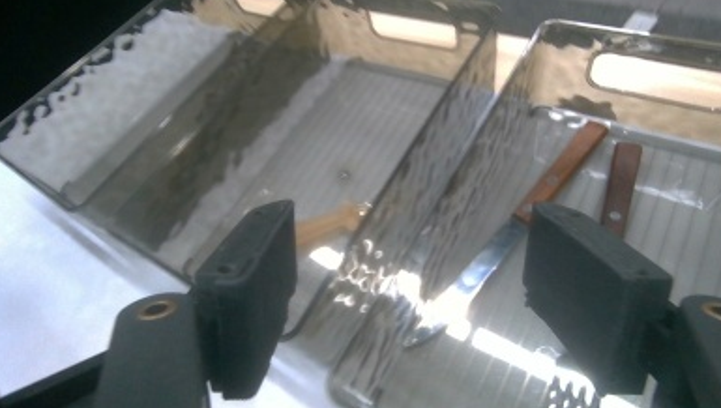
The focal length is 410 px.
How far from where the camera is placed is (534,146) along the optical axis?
30.0 centimetres

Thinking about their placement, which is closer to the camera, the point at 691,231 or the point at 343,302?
the point at 343,302

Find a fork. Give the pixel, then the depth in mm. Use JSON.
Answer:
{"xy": [568, 397], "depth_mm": 211}

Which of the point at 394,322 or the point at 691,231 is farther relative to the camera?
the point at 691,231

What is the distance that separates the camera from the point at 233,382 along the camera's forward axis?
0.07 m

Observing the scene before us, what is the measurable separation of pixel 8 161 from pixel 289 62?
23.0cm

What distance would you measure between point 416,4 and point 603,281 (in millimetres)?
295

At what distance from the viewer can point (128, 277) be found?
12.92 inches

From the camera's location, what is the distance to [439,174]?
28.6 centimetres

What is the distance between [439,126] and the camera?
0.827ft

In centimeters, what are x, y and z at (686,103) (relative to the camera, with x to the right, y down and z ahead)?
(21.0, -6.5, 25.3)

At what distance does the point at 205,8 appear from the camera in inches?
17.65

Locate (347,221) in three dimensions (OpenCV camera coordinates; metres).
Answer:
(-0.009, 0.013, 0.301)

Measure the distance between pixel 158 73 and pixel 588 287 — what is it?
46.6cm

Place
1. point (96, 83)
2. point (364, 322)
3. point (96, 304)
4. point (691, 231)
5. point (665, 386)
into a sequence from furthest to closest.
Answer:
1. point (96, 83)
2. point (96, 304)
3. point (691, 231)
4. point (364, 322)
5. point (665, 386)

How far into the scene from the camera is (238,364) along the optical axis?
6.9 centimetres

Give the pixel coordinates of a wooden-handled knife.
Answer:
(538, 195)

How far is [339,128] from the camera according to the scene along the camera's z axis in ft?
1.17

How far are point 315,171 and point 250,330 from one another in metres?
0.27
